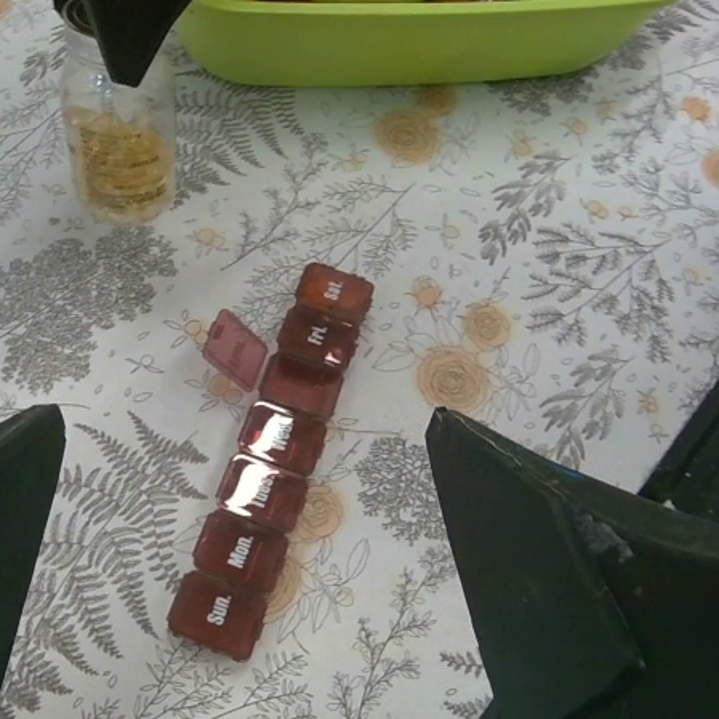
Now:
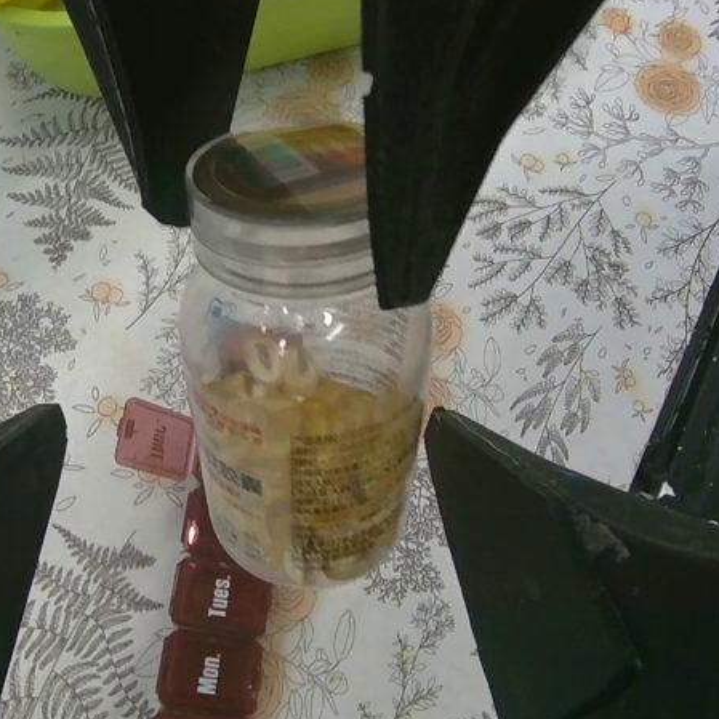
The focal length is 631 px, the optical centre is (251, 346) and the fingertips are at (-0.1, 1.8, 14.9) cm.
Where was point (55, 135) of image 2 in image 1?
[192, 106]
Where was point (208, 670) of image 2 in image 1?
[240, 548]
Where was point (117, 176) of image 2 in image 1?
[238, 148]
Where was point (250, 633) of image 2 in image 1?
[281, 527]
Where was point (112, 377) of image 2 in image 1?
[202, 305]
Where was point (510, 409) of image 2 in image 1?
[539, 406]
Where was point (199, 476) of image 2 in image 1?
[262, 393]
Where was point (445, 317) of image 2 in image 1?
[496, 319]
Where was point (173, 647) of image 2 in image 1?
[214, 523]
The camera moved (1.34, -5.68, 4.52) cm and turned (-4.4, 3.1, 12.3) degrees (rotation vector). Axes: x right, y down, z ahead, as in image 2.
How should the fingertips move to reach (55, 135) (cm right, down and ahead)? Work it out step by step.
Same point in image 1: (192, 106)
Lens distortion: small
Without the rotation = (192, 106) rotated by (4.4, -3.1, -12.3) degrees = (98, 70)
Disparity in y = 70 - 135 = -65 px
Pixels from centre = 70 - 346 = -276 px
Depth = (focal length · move down - pixels from centre · move ahead) / disparity = (631 · (-5.68) - (-276) · 4.52) / (-65) = (-3584.08 - (-1247.52)) / (-65) = -2336.56 / (-65) = 35.9 cm
Right of the camera ≈ -11.2 cm
Down from the camera ≈ -12.1 cm
Offset = (right, down, depth) - fingertips = (-11.2, -12.1, 35.9) - (-0.1, 1.8, 14.9) = (-11.1, -13.9, 21.0) cm
Would closing now pinch that exact spot? no
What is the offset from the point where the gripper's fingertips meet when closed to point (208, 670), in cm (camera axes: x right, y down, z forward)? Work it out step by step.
Same point in image 1: (240, 548)
Lens distortion: small
Without the rotation = (240, 548) rotated by (4.4, -3.1, -12.3) degrees = (244, 498)
Disparity in y = 498 - 670 = -172 px
Pixels from centre = 498 - 346 = 152 px
Depth = (focal length · move down - pixels from centre · move ahead) / disparity = (631 · (-5.68) - 152 · 4.52) / (-172) = (-3584.08 - 687.04) / (-172) = -4271.12 / (-172) = 24.8 cm
Right of the camera = (x - centre x) · depth / focal length = (208 - 251) · 24.8 / 631 = -1.7 cm
Down from the camera = (y - centre y) · depth / focal length = (670 - 346) · 24.8 / 631 = 12.7 cm
Offset = (right, down, depth) - fingertips = (-1.7, 12.7, 24.8) - (-0.1, 1.8, 14.9) = (-1.6, 10.9, 9.9) cm
Would closing now pinch that exact spot? no
